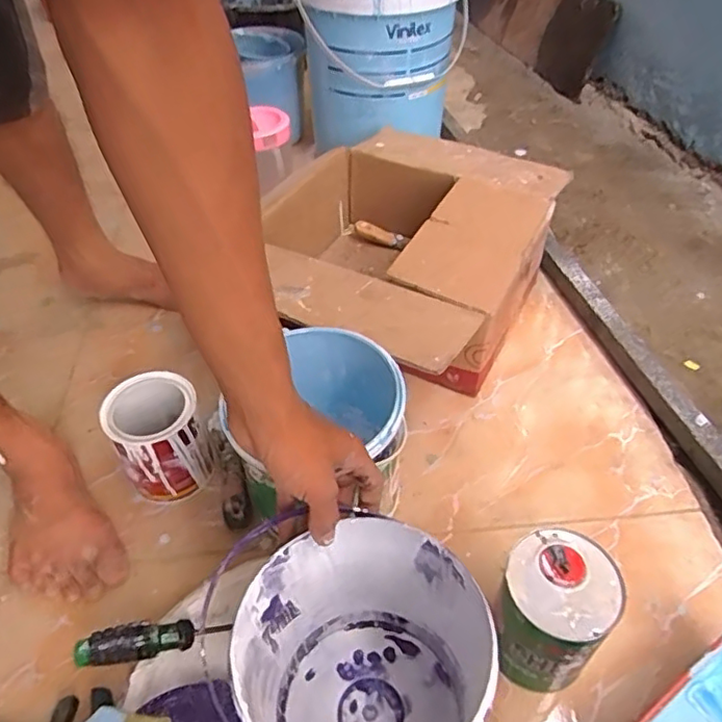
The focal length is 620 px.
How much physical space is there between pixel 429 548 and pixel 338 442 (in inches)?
4.63

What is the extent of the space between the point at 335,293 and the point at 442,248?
174 millimetres

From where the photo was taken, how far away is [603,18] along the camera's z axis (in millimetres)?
1516

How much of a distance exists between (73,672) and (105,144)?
533mm

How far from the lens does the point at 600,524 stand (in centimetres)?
71.9

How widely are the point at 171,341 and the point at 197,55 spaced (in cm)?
70.1

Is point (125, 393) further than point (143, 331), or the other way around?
point (143, 331)

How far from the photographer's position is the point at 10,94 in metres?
0.657

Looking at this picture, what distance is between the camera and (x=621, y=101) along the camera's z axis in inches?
60.48

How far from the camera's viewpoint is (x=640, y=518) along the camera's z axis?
729mm

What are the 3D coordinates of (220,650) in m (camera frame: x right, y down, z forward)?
(-0.144, 0.297, 0.634)

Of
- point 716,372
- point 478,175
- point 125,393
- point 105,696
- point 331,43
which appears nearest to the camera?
point 105,696

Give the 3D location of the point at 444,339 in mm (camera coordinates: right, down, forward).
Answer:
(95, -24, 699)

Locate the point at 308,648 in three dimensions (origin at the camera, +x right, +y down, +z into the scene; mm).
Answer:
(-51, 278, 598)

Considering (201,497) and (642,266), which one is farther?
(642,266)

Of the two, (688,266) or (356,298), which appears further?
(688,266)

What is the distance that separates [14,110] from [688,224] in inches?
44.95

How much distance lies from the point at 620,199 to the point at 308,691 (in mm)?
1125

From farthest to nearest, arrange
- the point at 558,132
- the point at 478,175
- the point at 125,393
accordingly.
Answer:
the point at 558,132, the point at 478,175, the point at 125,393

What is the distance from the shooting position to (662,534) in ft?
2.342

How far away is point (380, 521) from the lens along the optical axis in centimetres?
50.6

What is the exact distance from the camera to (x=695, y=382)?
35.52 inches

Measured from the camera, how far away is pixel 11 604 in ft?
2.187
